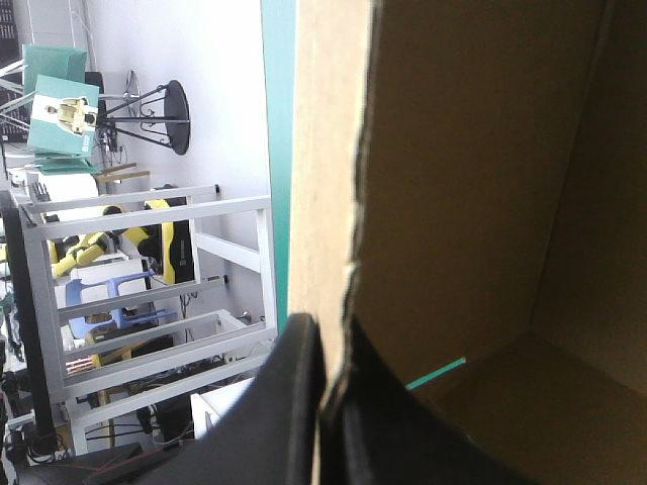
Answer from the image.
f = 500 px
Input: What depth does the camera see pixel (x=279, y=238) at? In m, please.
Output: 0.60 m
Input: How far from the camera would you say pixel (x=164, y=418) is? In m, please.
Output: 2.14 m
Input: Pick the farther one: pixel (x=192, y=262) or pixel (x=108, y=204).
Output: Pixel (x=192, y=262)
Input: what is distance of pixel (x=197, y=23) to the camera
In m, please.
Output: 3.01 m
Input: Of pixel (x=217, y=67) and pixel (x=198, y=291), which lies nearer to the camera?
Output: Pixel (x=217, y=67)
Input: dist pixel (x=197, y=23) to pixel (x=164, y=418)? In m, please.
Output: 2.20 m
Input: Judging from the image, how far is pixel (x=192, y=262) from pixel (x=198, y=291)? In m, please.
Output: 0.23 m
